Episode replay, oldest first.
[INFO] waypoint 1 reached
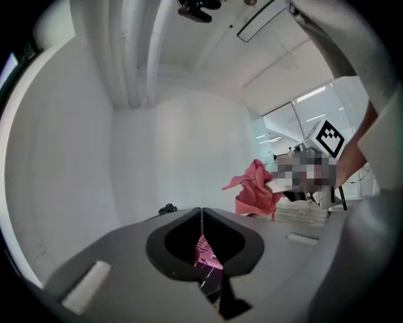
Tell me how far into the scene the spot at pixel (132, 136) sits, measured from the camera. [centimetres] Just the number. 104.6
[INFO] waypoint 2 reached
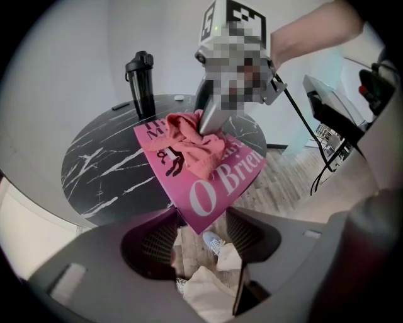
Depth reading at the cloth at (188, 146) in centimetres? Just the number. 12.7
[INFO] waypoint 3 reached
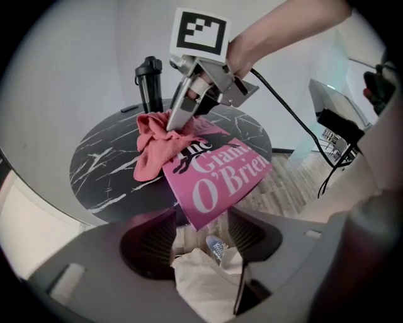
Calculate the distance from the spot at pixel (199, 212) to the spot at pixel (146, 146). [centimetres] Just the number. 15.2
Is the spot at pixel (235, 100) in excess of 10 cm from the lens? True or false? True
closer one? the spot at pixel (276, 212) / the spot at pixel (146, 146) spot at pixel (146, 146)
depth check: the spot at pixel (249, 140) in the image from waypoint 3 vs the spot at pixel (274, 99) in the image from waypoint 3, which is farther spot at pixel (274, 99) in the image from waypoint 3
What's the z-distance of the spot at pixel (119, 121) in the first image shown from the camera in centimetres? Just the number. 99.5
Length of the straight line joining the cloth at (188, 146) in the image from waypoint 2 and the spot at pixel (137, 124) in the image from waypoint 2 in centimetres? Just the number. 26.0
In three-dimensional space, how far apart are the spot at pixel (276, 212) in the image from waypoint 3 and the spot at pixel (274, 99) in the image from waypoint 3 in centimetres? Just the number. 130.1
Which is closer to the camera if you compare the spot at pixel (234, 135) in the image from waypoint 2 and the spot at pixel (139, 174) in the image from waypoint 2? spot at pixel (139, 174) in the image from waypoint 2
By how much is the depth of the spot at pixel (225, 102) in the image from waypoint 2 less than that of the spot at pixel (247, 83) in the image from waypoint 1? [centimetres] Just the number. 213.2
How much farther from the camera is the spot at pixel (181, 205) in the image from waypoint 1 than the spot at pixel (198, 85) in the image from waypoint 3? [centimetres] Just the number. 103.7
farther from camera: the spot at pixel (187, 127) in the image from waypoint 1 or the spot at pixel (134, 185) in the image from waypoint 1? spot at pixel (187, 127) in the image from waypoint 1
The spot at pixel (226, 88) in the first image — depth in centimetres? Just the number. 233.8
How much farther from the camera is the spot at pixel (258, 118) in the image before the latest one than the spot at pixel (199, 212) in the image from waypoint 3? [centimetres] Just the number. 104.0
